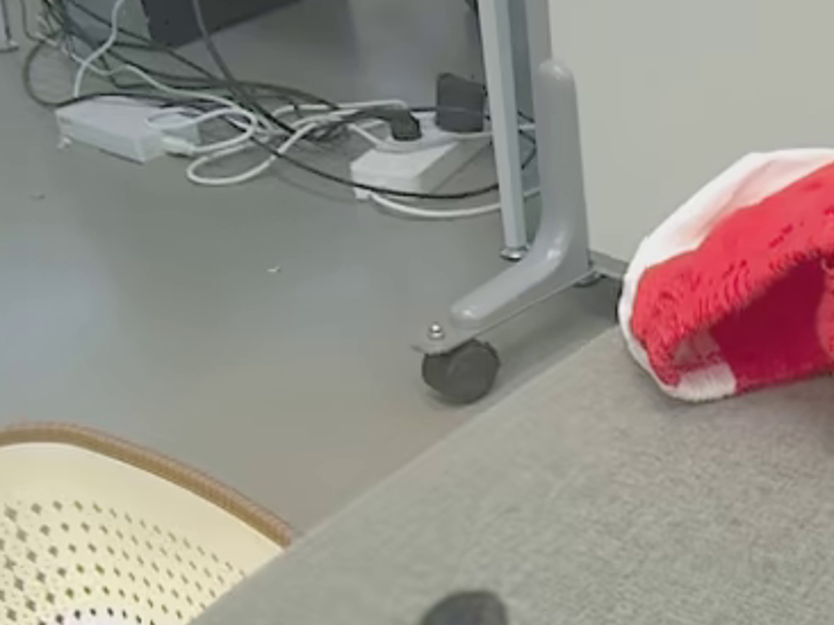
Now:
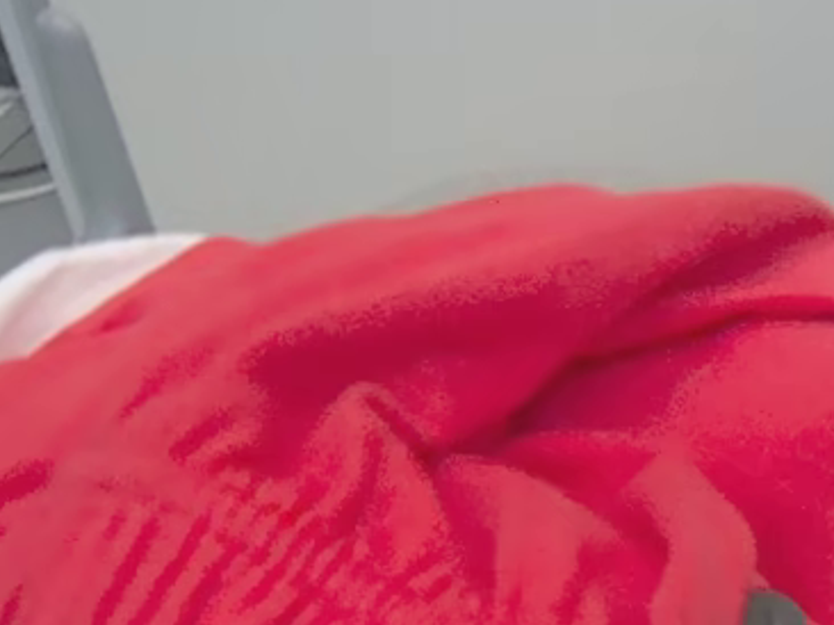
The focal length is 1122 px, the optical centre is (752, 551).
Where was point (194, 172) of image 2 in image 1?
[631, 193]
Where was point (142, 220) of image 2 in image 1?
[579, 229]
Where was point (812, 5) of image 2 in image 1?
out of view
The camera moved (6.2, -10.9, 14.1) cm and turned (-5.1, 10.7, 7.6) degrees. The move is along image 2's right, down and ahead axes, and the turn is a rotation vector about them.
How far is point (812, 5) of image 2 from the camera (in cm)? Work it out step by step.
Match in image 1: out of view, so can't triangulate
Depth ≈ 55.9 cm
